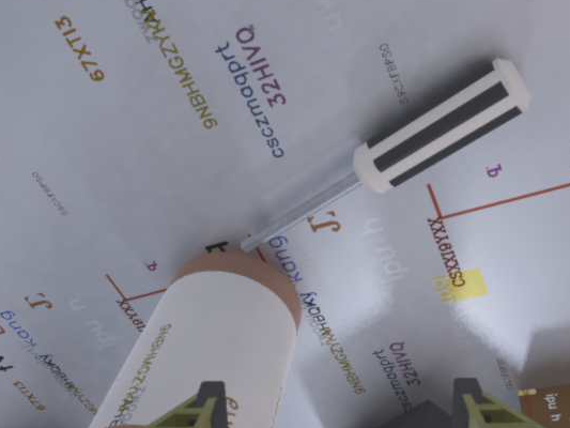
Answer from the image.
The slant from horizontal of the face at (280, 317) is 90 deg.
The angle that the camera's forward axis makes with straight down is 36 deg.
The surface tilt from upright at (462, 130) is 82 deg.
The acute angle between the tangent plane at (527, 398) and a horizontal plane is 90 deg.
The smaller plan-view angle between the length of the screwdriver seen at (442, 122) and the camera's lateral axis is 41 deg.
